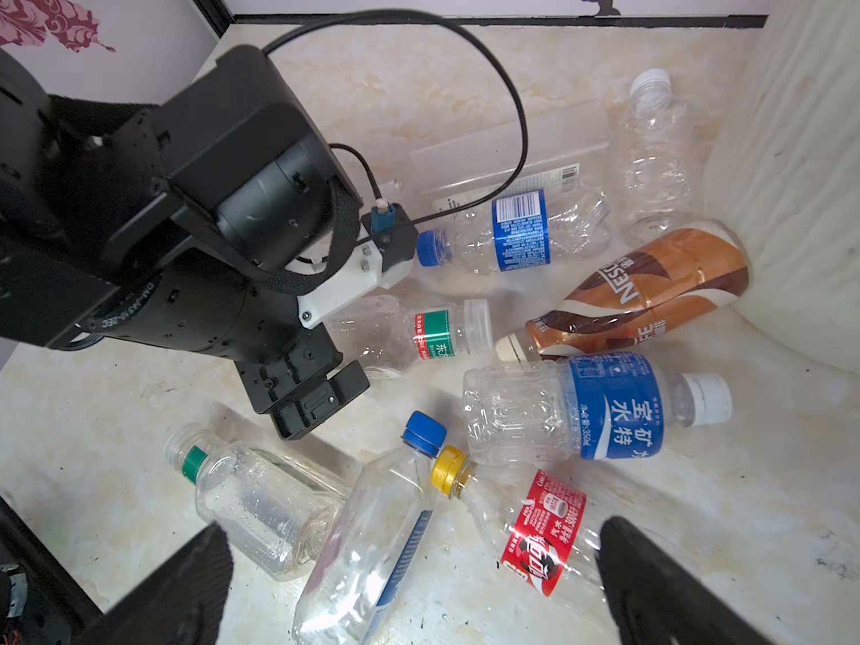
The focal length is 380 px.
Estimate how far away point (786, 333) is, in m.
0.258
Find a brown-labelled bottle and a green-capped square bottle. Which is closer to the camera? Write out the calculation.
Brown-labelled bottle: pixel (639, 295), depth ≈ 25.2 cm
Green-capped square bottle: pixel (262, 506), depth ≈ 28.3 cm
Compare the depths: 25.2 < 28.3
Closer to the camera: brown-labelled bottle
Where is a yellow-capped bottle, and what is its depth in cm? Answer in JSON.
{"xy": [532, 530], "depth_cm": 22.1}
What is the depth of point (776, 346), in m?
0.268
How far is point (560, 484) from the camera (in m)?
0.238
